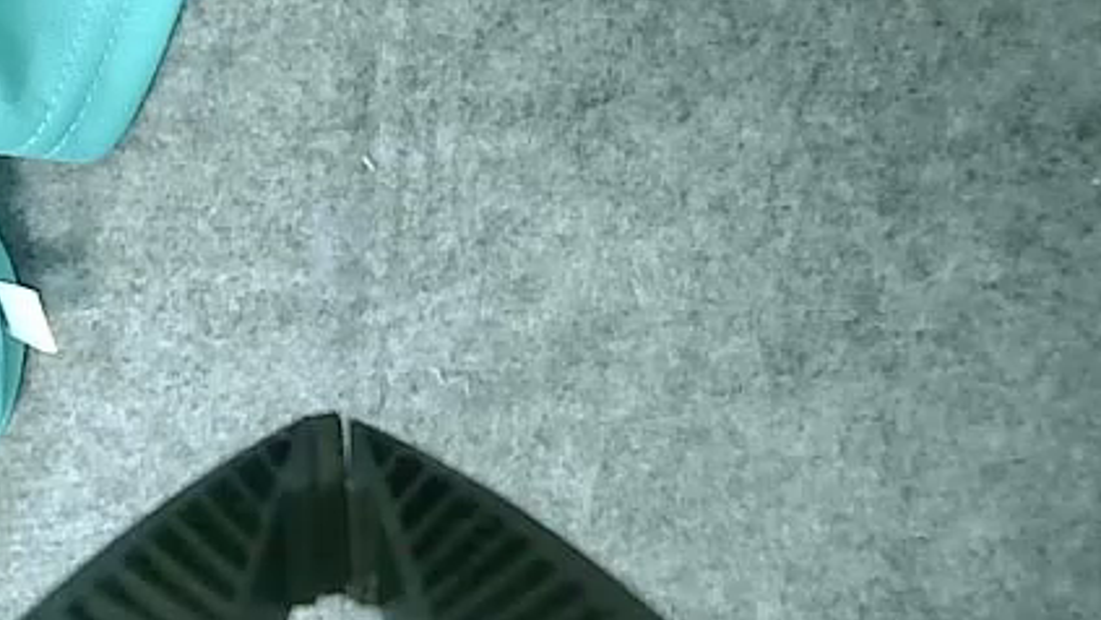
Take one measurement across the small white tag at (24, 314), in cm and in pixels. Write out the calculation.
True size ≈ 1.4 cm
Edges: (14, 286), (37, 349)
Apparent size = √((37 − 14)² + (349 − 286)²) = 67 px
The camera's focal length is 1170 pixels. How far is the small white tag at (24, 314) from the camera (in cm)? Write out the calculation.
Distance from the camera = focal length × true size ÷ apparent size = 1170 × 1.4 ÷ 67 = 24.4 cm
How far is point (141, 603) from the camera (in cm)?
10.1
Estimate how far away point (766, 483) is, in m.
0.235
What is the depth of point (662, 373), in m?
0.231
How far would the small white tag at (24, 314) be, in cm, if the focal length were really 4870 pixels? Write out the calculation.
Distance from the camera = focal length × true size ÷ apparent size = 4870 × 1.4 ÷ 67 = 101.8 cm
